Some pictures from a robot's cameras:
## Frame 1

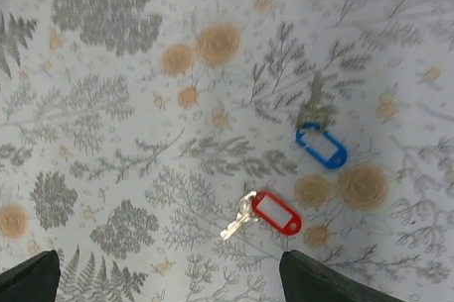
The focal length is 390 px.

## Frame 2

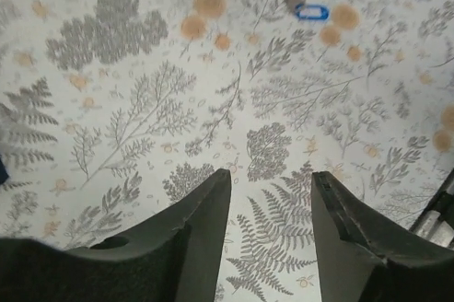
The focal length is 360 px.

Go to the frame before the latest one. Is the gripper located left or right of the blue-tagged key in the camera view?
left
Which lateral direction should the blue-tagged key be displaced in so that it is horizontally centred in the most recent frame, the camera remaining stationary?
left
